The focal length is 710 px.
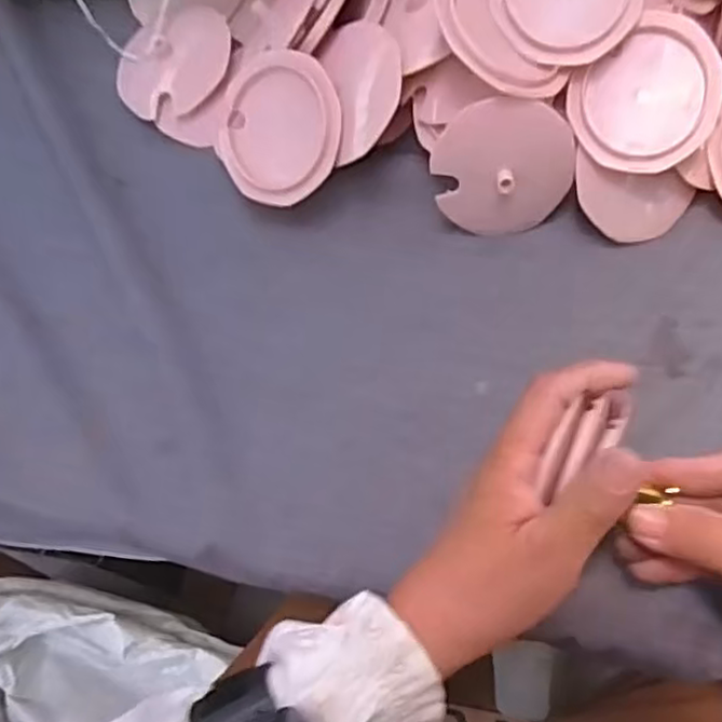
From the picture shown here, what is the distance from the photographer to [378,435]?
38.4 centimetres

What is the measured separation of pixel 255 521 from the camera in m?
0.38

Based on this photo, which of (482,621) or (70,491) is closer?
(482,621)

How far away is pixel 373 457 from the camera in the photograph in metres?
0.38

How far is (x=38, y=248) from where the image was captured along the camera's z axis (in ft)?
1.49

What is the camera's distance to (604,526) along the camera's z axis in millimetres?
255

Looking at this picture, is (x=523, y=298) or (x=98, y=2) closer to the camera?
(x=523, y=298)

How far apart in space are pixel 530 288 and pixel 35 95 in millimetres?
330

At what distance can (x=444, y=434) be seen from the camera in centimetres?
38.0

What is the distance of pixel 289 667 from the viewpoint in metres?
0.27

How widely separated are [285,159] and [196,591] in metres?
0.72

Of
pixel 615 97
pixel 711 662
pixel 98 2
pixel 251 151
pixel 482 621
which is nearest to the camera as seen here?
pixel 482 621

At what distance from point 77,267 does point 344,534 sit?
220 mm

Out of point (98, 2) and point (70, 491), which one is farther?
point (98, 2)

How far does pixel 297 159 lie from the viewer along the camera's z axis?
0.42 meters

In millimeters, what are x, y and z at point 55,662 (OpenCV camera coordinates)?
(-273, 275, 639)

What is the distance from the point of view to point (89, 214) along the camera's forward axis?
45.6 cm

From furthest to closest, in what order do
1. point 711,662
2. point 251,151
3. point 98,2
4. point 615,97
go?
point 98,2 > point 251,151 > point 615,97 > point 711,662

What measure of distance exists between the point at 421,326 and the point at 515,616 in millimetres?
181

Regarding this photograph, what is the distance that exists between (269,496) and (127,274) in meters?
0.15

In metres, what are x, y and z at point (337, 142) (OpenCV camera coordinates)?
(-0.010, -0.111, 0.411)

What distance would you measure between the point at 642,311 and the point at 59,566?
0.80 metres

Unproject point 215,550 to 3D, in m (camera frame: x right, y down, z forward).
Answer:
(-0.077, 0.104, 0.380)
